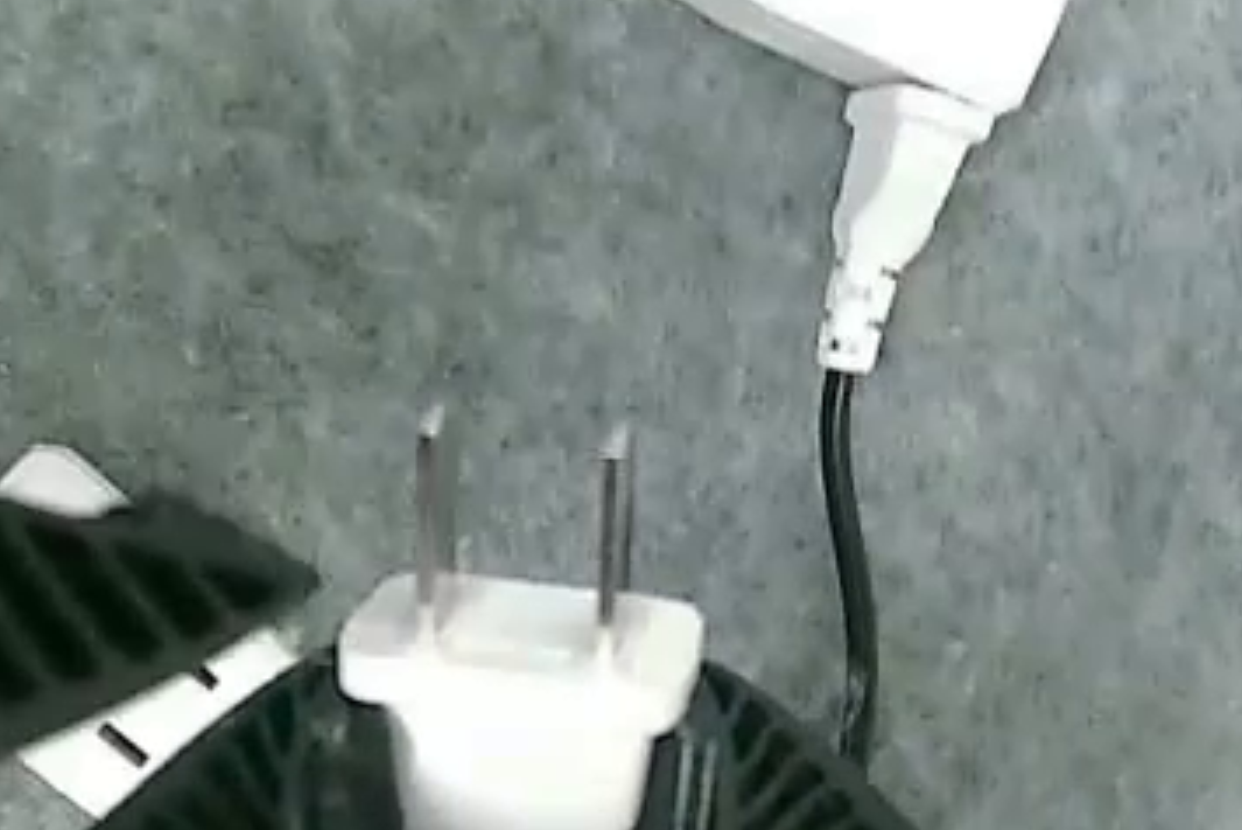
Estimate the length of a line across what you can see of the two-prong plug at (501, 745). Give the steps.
True span ≈ 2.4 cm
Edge pixels: (348, 695), (640, 792)
Span in the image = √((640 - 348)² + (792 - 695)²) = 308 px
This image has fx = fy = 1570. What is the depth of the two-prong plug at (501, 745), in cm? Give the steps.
Depth = focal length · true span / span in the image = 1570 · 2.4 / 308 = 12.2 cm
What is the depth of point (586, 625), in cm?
12.5
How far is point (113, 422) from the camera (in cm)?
20.3
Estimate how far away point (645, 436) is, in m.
0.22
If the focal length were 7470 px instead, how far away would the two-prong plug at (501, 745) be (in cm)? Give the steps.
Depth = focal length · true span / span in the image = 7470 · 2.4 / 308 = 58.2 cm
